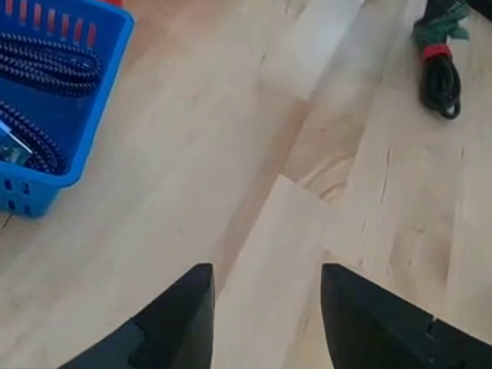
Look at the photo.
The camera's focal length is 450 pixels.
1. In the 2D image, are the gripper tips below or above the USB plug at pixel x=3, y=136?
below
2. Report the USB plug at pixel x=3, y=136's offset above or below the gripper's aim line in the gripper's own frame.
2.0 cm up
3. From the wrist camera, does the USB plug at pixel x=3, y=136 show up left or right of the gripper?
left
